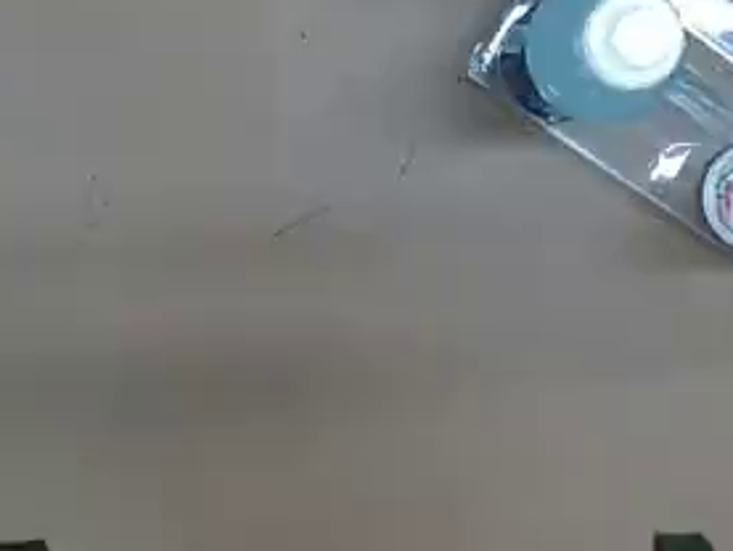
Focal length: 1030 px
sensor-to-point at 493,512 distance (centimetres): 66.1
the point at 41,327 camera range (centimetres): 65.1
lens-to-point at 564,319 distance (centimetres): 63.9
